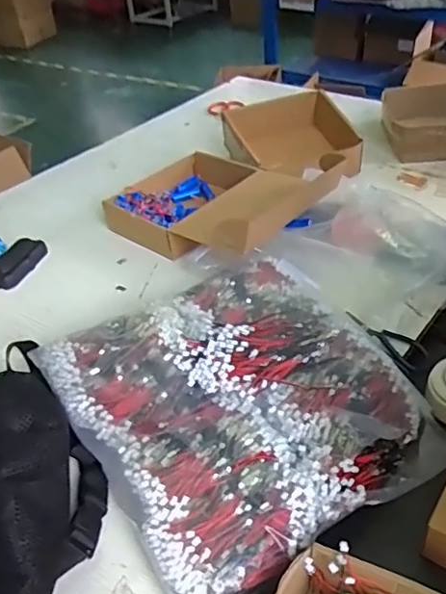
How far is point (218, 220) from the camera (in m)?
0.80
